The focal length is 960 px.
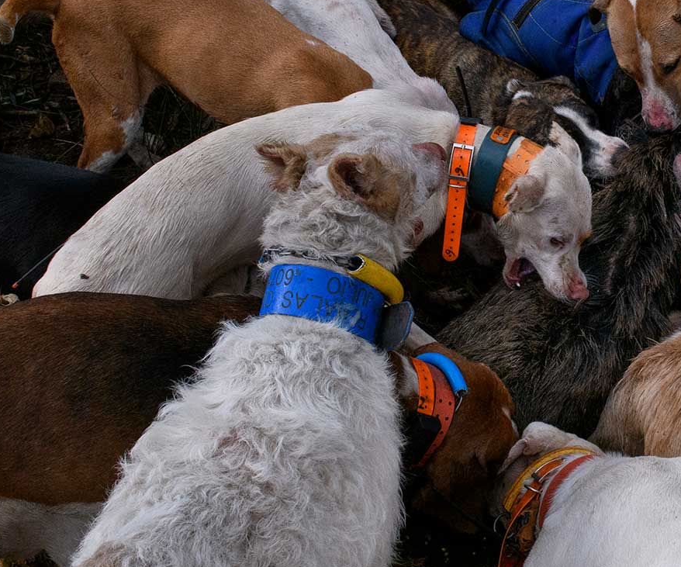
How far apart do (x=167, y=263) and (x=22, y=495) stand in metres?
1.17

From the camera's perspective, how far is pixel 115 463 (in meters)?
3.12

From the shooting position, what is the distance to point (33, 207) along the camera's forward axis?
3990 millimetres

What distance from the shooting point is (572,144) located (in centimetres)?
431

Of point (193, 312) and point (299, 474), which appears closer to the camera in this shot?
point (299, 474)

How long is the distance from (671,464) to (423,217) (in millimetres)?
1305

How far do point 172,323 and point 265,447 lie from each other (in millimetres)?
812

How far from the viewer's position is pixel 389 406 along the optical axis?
2991 mm

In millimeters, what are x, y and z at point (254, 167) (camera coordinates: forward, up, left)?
(4150, 493, 370)

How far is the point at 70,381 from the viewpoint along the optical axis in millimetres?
3071

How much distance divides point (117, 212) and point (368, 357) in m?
1.36

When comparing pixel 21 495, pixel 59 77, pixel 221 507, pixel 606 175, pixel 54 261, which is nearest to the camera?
pixel 221 507

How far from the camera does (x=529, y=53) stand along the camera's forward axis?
552cm

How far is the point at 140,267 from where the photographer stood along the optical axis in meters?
3.80

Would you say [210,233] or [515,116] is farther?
[515,116]

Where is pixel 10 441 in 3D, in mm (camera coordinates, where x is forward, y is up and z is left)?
(2985, -499, 1042)

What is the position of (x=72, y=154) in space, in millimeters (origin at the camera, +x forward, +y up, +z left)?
(5507, 726, 1524)

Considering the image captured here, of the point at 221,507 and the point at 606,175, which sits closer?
the point at 221,507

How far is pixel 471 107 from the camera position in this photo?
5.39m

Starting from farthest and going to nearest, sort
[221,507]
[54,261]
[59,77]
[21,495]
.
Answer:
[59,77] → [54,261] → [21,495] → [221,507]

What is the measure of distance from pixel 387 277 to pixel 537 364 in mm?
1125

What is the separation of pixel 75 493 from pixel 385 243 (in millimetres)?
1344

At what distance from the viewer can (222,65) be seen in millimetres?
4689
